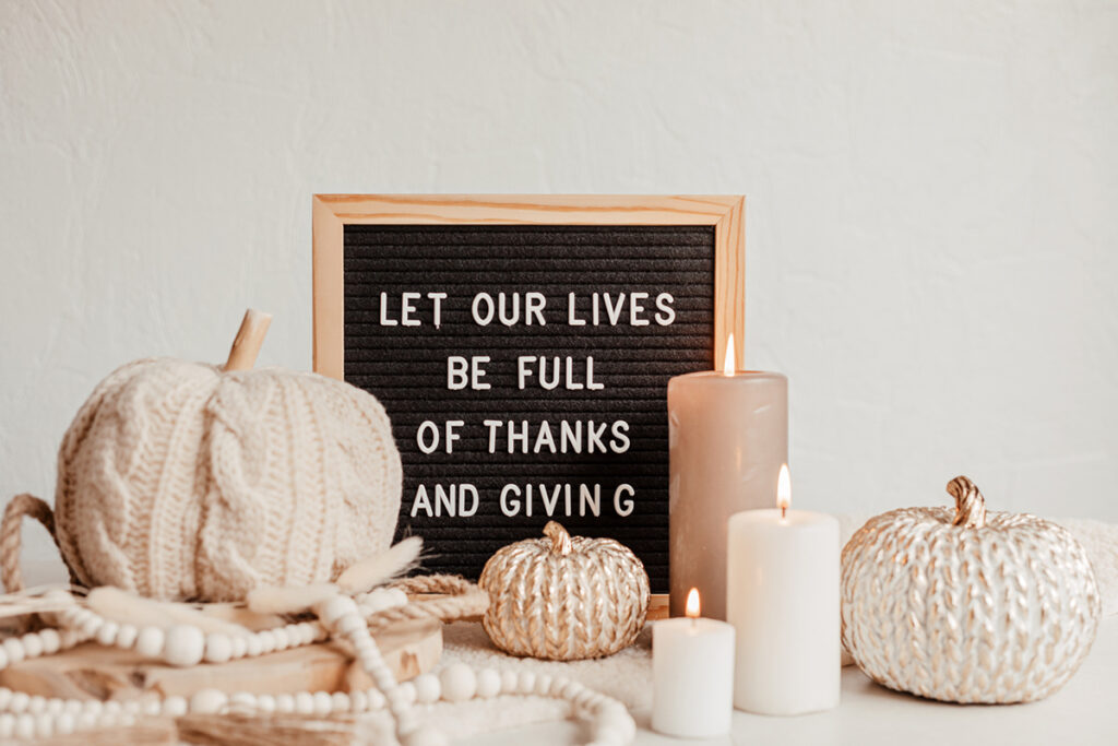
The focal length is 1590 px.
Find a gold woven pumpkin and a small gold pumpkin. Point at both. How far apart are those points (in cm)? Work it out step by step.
Gold woven pumpkin: pixel (967, 602), depth ≈ 79.0 cm
Small gold pumpkin: pixel (563, 595), depth ≈ 85.9 cm
Difference in the image plane ≈ 20.0 cm
Depth difference = 85.9 - 79.0 = 6.9 cm
Total distance = √(difference in the image plane² + depth difference²) = √(20.0² + 6.9²) = 21.2 cm
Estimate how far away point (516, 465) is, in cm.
100.3
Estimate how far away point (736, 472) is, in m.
0.89
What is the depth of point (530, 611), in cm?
86.2
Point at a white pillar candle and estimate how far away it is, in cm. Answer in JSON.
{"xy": [785, 607], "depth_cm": 79.7}
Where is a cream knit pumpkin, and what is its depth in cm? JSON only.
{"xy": [223, 480], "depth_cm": 80.6}
